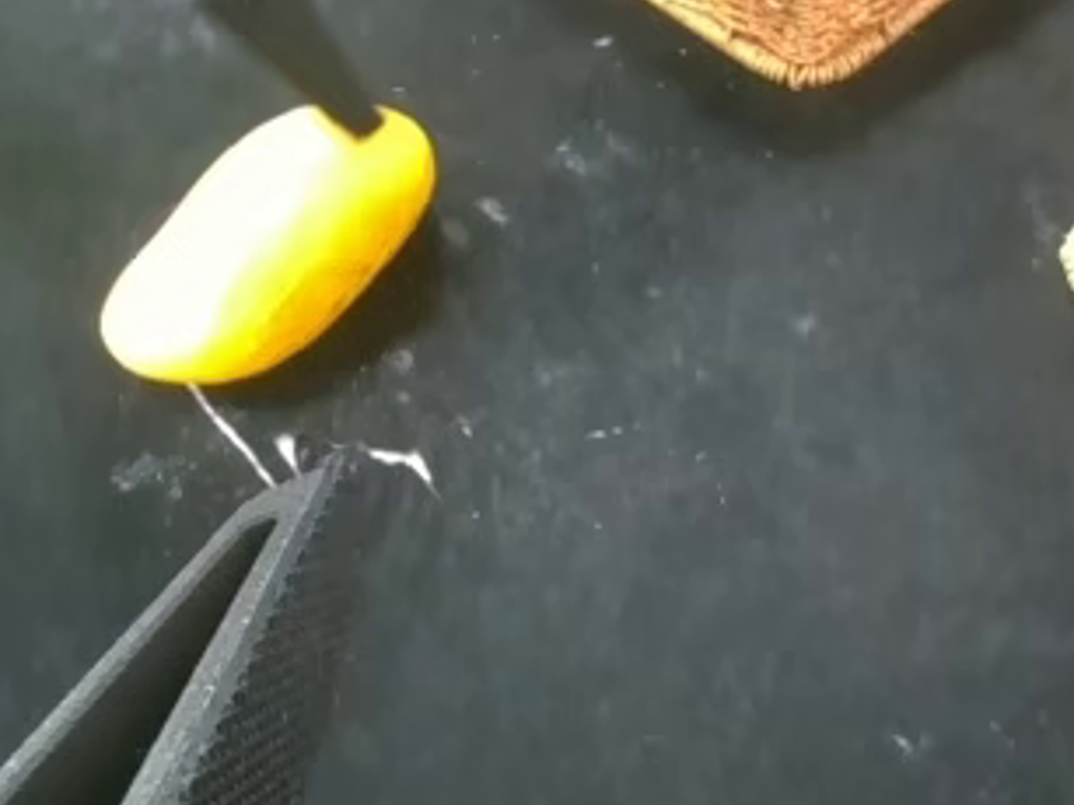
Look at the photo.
Give me the width of the yellow lemon-like fruit at [295, 218], please. Report lengths in cm.
My estimate is 5.9 centimetres.
In this picture, how far from the camera is the yellow lemon-like fruit at [295, 218] (cm)?
About 35.3 centimetres from the camera.
